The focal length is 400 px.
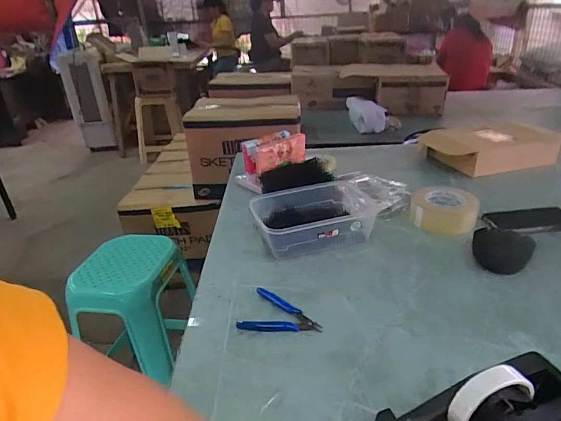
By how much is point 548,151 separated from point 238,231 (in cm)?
93.0

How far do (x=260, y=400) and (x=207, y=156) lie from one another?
1.447 m

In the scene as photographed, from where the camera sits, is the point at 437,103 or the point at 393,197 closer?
the point at 393,197

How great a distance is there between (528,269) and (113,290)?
1049 mm

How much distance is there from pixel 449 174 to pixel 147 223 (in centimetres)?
141.6

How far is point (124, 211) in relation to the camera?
1.944 metres

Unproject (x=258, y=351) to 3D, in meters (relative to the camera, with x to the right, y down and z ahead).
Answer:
(-0.031, 0.200, 0.571)

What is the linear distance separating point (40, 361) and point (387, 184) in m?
0.940

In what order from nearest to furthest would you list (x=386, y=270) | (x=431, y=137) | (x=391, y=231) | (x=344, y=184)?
(x=386, y=270) → (x=391, y=231) → (x=344, y=184) → (x=431, y=137)

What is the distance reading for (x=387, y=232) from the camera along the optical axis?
0.849m

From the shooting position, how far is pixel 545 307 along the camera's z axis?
619mm

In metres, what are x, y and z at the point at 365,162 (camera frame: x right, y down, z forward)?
(0.263, -0.147, 1.245)

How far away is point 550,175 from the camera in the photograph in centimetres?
122.6

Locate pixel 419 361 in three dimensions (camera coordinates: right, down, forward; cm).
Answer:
(18.4, 20.0, 53.6)

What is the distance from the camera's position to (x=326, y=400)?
0.489 m

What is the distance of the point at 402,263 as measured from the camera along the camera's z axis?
75.5cm

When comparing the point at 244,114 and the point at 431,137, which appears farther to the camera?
the point at 244,114

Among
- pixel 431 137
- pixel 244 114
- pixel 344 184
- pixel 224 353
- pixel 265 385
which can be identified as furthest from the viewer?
pixel 244 114

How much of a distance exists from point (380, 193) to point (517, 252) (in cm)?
35.9

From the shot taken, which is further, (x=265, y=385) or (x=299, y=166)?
(x=299, y=166)

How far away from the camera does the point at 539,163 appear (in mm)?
1160

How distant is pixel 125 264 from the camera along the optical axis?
4.183 feet

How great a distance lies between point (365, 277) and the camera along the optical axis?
28.56 inches
